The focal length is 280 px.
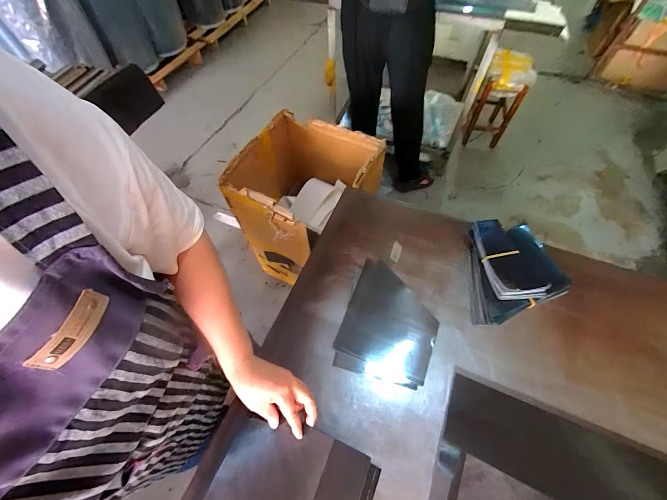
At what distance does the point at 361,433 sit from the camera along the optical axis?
443 mm

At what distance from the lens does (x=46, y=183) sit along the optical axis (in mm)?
165

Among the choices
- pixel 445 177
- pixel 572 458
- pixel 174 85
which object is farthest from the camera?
pixel 174 85

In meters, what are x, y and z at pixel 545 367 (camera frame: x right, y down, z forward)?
(0.362, 0.201, 0.486)

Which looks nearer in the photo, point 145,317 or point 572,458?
point 145,317

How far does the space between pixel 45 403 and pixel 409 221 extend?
1.997 feet

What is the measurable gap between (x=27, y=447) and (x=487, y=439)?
0.521m

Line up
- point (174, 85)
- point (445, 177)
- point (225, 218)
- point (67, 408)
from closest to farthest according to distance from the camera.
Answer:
point (67, 408), point (225, 218), point (445, 177), point (174, 85)

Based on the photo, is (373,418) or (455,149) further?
(455,149)

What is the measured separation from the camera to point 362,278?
57.9cm

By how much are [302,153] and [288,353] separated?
93.4 centimetres

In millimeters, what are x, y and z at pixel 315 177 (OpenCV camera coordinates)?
(-85, -336, 1312)

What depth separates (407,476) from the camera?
0.417 m

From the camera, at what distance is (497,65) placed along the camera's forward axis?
1.544 meters

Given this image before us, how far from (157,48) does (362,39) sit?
63.79 inches

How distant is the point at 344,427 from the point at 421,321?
225mm

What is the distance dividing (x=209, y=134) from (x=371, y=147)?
4.762 feet

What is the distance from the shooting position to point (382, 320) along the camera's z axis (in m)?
0.535

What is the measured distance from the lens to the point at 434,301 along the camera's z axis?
553mm

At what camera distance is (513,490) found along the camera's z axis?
401 millimetres

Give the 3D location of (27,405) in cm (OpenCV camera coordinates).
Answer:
(-20.1, 10.2, 18.7)

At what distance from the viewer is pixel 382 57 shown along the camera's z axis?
1370 millimetres

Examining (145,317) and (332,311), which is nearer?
(145,317)
